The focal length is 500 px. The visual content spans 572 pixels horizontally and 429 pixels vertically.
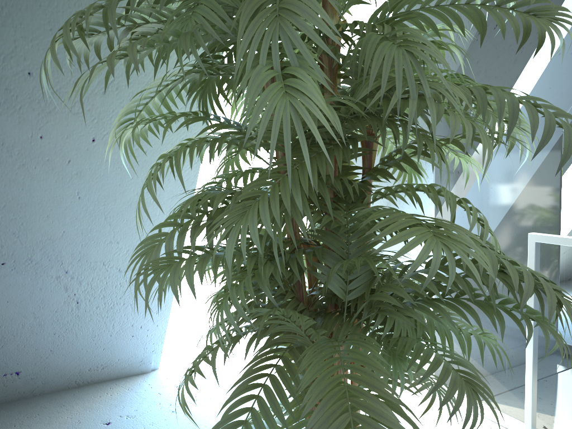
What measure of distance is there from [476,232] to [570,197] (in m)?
0.45

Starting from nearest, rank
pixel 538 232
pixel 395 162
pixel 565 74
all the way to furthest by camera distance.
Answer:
1. pixel 395 162
2. pixel 565 74
3. pixel 538 232

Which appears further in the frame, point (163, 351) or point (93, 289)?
point (163, 351)

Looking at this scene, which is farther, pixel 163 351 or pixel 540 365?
pixel 163 351

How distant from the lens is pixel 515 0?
932mm

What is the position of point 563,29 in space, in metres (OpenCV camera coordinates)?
(0.99, -0.66, 1.78)

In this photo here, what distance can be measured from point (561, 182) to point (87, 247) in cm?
184

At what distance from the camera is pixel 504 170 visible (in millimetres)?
2025

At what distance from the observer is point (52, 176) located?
174 centimetres

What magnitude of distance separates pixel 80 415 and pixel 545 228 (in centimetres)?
217

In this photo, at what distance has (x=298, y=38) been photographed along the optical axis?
67 cm

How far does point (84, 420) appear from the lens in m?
2.25

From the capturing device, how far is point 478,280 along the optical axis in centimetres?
62

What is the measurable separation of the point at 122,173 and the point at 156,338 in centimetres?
111

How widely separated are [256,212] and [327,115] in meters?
0.23

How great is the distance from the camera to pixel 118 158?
1796 mm

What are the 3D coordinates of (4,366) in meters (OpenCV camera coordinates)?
(-1.29, 0.70, 2.28)

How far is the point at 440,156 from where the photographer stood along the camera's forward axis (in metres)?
0.86

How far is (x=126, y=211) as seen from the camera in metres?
1.97

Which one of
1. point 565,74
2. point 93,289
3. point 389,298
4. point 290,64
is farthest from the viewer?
point 93,289

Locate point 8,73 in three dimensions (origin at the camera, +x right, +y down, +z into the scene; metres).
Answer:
(-0.81, -0.41, 1.45)

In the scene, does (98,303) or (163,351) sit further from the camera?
(163,351)

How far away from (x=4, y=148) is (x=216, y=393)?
5.03 ft
